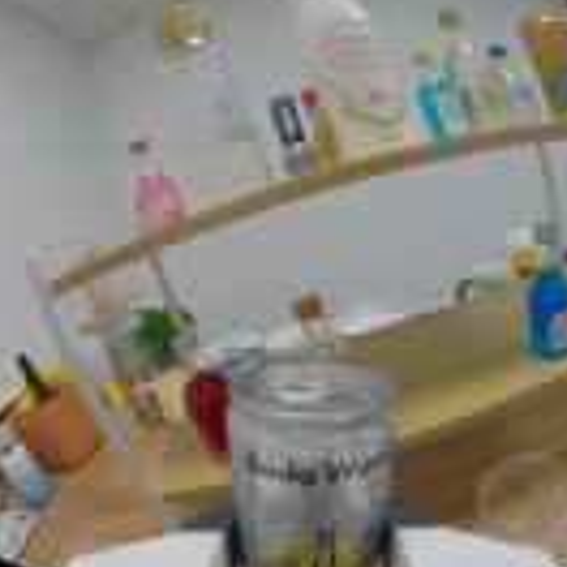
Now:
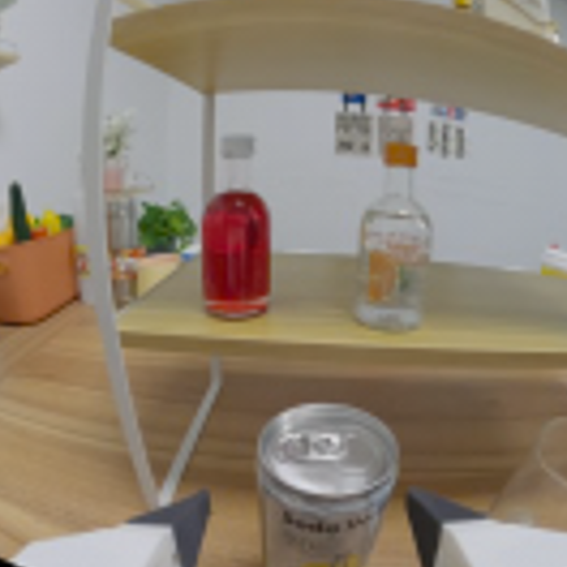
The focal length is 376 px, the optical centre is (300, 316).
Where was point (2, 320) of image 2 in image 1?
[53, 468]
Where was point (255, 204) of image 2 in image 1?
[217, 379]
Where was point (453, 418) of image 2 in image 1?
[457, 442]
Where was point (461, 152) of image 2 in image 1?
hidden
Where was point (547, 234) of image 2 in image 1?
[518, 192]
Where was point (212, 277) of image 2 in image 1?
[208, 438]
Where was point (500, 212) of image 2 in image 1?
[467, 191]
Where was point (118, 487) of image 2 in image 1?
out of view
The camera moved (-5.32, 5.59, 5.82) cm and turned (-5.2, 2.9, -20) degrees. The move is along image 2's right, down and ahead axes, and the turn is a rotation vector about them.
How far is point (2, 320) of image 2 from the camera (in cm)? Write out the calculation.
Match in image 1: (53, 468)
Lens distortion: too large to triangulate
Depth: about 54.0 cm
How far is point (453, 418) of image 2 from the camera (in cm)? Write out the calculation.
Match in image 1: (457, 442)
Lens distortion: too large to triangulate
Depth: about 37.3 cm
